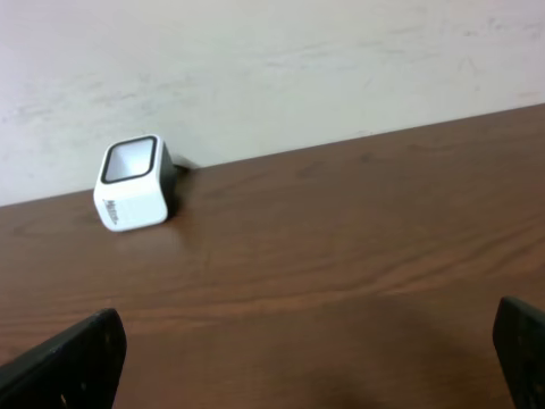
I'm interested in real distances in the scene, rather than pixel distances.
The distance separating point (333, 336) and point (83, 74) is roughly 52 cm.
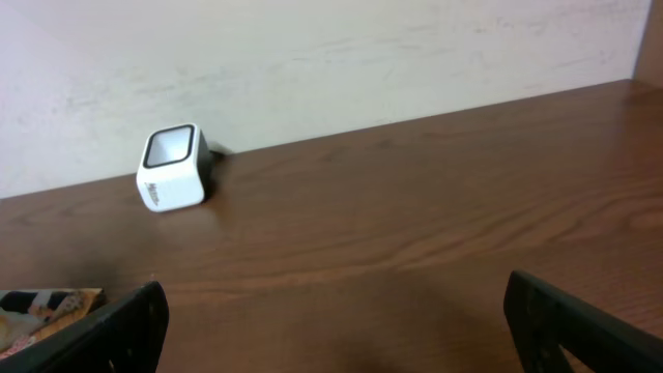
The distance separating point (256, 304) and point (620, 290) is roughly 30 cm.
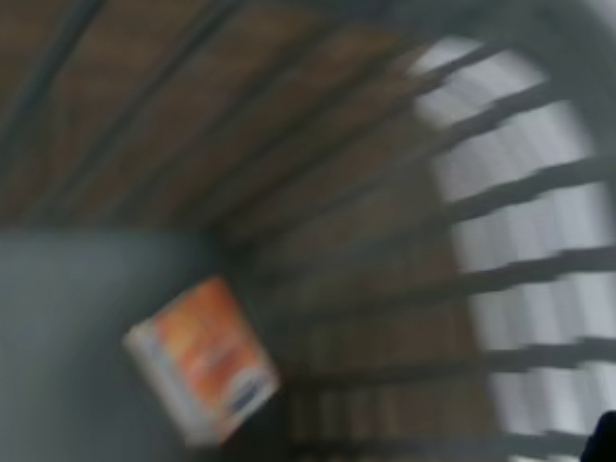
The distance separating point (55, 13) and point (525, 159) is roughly 19 cm.
